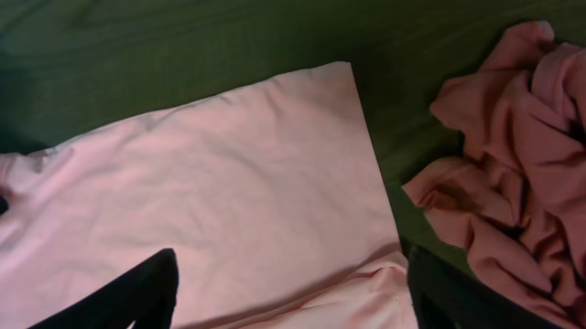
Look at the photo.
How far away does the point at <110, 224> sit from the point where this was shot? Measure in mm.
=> 282 millimetres
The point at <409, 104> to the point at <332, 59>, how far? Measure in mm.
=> 78 millimetres
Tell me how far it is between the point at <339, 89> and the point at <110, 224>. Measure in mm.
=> 249 millimetres
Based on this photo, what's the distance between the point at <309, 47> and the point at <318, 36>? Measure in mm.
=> 13 millimetres
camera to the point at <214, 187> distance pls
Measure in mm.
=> 269 millimetres
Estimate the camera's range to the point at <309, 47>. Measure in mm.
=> 271 millimetres
